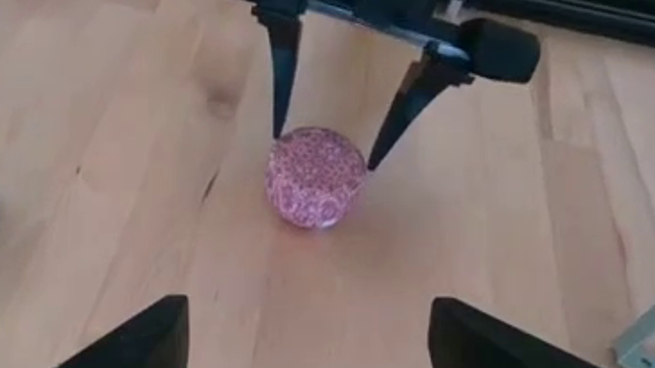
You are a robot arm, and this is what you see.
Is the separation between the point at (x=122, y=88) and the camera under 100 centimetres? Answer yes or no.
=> Yes
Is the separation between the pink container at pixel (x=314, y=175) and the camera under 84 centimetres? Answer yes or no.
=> Yes
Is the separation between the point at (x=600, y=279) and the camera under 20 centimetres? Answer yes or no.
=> No
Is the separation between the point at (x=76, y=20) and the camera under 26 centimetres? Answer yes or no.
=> No
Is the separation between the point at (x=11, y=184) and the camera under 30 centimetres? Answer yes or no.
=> No
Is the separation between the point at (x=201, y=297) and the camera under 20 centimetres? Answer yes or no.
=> No
